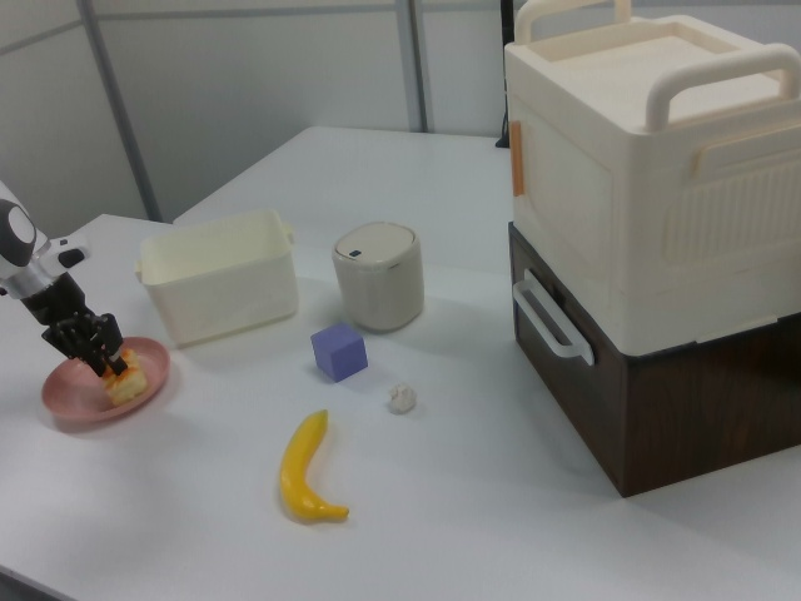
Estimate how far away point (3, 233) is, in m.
0.94
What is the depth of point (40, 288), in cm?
107.2
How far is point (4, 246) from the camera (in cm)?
93.8
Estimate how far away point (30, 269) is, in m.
1.04
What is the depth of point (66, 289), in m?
1.09
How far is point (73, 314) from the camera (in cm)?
110.5
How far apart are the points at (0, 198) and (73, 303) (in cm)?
17.6
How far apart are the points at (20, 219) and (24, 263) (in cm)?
5.8
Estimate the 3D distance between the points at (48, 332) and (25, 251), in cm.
22.8
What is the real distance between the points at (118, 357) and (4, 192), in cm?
28.9
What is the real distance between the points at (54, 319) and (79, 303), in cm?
4.1
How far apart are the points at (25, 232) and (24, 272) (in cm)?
8.5
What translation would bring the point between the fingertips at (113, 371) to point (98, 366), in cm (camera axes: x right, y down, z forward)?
-2.4, -0.8, 0.1
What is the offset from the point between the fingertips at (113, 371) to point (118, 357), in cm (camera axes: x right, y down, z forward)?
1.8, -2.4, -2.8
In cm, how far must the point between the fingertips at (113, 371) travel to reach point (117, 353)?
4.5
